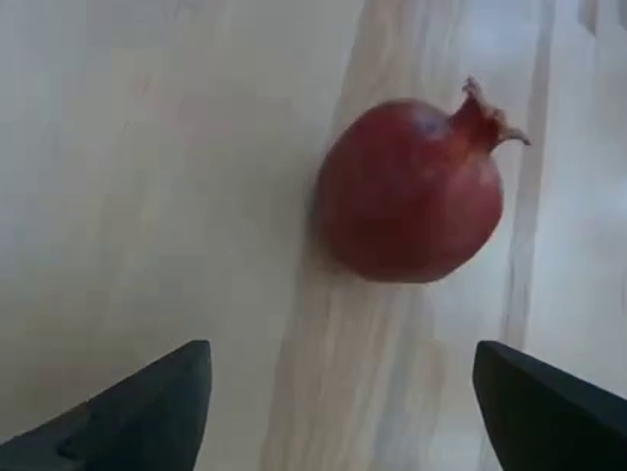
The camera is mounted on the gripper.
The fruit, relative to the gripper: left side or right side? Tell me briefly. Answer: Should be right.
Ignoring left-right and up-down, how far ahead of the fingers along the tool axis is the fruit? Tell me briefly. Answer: The fruit: 1.6cm.
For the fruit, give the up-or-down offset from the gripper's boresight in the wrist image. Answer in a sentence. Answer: Nudge it 3.6cm up.
